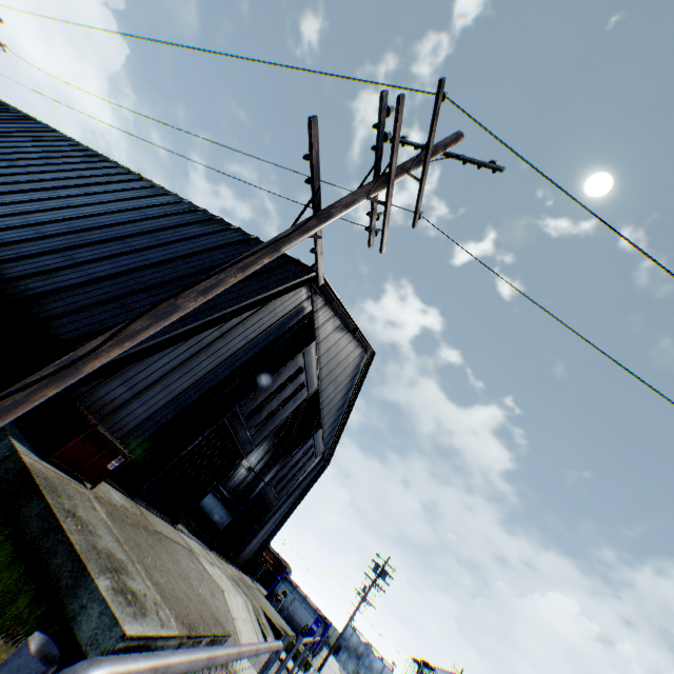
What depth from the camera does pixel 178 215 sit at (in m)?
17.6

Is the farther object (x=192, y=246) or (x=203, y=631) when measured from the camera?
(x=192, y=246)

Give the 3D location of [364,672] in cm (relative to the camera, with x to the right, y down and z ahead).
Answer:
(547, 6569, 6600)

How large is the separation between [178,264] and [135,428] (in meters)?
6.49

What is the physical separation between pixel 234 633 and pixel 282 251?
15.9 metres

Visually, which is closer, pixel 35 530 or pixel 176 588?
pixel 35 530

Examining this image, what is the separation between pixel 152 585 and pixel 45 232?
14.5m

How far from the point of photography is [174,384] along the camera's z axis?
39.5 ft

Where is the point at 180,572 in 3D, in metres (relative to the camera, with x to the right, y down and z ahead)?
(-4.95, 7.44, 10.66)

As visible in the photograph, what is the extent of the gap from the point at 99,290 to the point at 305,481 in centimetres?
2447

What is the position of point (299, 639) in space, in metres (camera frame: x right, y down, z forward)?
(-0.52, 4.20, 4.68)

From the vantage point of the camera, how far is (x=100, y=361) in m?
2.93

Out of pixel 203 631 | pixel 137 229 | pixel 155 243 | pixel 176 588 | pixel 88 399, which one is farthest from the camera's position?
pixel 137 229

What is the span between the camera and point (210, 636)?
339 inches

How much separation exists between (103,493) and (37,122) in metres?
33.9

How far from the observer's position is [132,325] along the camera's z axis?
3.07 m

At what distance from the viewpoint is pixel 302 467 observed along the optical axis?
27.2 metres

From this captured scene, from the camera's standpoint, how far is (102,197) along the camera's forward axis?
59.0ft

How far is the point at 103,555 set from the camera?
6598mm

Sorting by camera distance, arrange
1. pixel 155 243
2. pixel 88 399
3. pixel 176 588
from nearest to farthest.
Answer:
pixel 176 588 → pixel 88 399 → pixel 155 243

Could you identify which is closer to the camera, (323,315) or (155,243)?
(155,243)

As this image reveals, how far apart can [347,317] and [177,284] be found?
1013 cm

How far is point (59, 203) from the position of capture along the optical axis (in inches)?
653
